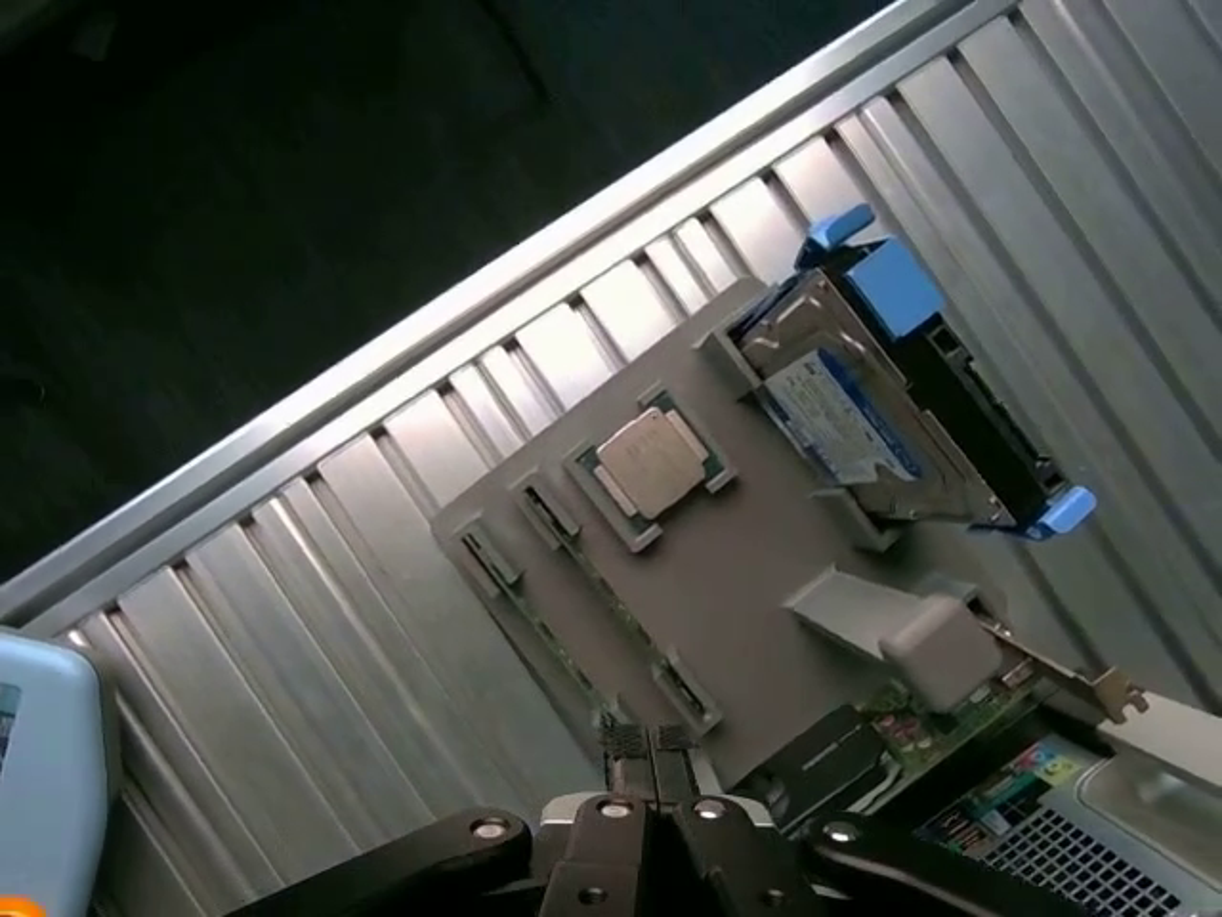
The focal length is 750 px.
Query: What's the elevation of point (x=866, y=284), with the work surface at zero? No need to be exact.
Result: 16 cm
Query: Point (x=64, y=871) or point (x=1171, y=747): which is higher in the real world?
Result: point (x=1171, y=747)
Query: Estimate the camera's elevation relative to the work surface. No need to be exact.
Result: 38 cm
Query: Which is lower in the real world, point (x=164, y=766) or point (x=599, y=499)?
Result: point (x=164, y=766)
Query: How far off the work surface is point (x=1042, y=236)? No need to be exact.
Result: 0 cm
